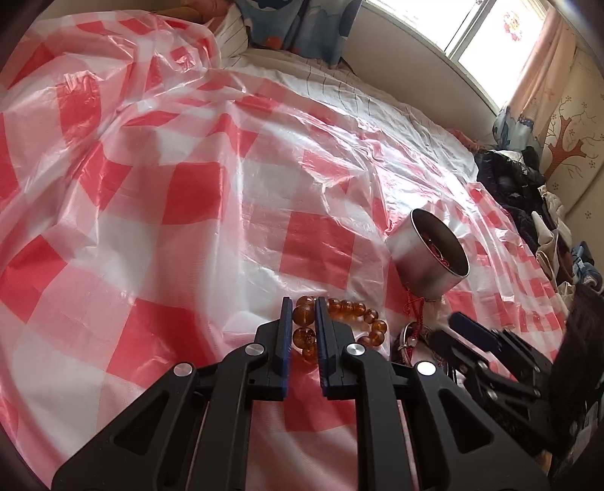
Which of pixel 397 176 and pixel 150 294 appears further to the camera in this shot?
pixel 397 176

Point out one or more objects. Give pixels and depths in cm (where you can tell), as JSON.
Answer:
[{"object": "amber bead bracelet", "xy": [346, 307]}, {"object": "red-and-white checked plastic sheet", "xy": [151, 227], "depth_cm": 14.4}]

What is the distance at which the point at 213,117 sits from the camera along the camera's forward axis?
0.756 ft

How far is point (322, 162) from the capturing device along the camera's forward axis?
0.821ft

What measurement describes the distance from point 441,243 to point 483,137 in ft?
4.827

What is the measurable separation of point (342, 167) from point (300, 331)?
21.0 centimetres

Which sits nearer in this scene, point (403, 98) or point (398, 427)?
point (398, 427)

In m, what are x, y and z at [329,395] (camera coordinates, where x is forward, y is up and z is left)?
(0.065, -0.049, -0.010)

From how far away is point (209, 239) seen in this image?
0.132 metres

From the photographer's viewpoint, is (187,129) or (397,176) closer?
(187,129)

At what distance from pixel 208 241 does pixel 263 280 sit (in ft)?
0.143

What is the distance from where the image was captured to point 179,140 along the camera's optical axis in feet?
0.595

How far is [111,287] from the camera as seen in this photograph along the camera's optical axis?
10.6 cm

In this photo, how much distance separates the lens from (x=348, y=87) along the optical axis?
661 millimetres

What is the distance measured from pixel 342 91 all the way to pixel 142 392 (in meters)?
0.836

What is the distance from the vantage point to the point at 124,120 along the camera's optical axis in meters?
0.178

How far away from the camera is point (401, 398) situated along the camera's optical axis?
6.2cm

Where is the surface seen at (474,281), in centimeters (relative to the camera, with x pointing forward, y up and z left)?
(27.7, -5.4, -26.2)
